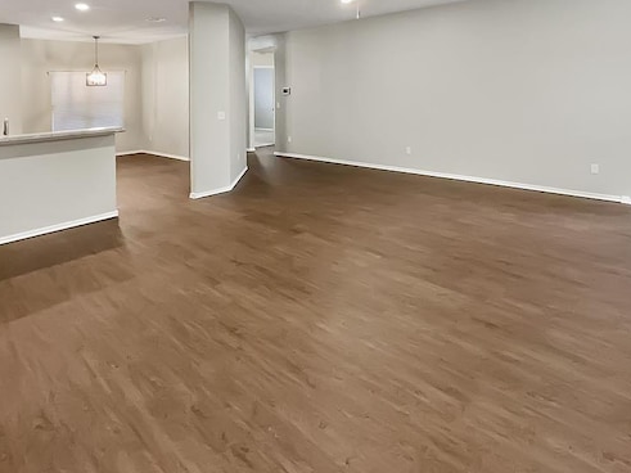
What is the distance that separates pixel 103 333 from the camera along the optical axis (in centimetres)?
307

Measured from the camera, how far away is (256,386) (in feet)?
8.23

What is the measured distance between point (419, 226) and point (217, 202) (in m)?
2.74

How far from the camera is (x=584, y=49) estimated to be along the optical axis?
669 centimetres

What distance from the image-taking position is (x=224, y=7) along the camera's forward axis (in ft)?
23.6

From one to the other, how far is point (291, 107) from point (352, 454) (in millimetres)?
10012

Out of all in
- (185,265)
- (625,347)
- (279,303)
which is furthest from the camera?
(185,265)

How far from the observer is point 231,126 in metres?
7.64

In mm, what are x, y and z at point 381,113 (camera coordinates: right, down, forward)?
(1207, -2266, 9407)

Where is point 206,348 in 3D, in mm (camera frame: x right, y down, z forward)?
(-604, 619, 2881)

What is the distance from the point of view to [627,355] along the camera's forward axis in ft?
9.18

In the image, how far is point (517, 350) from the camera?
9.39ft

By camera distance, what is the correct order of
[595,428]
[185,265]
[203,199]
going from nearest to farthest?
1. [595,428]
2. [185,265]
3. [203,199]

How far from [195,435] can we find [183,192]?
5828 mm

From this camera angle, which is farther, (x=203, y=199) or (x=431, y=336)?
(x=203, y=199)

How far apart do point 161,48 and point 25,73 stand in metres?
2.80

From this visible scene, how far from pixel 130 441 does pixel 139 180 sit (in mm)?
6977

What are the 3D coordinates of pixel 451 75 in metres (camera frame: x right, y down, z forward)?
(2.20, -2.61, 8.23)

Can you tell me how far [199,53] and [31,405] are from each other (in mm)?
5633

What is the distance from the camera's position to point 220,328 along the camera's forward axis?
314 centimetres

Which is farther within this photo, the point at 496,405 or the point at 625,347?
the point at 625,347

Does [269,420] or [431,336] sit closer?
[269,420]

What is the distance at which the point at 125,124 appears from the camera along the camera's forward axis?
12023 mm
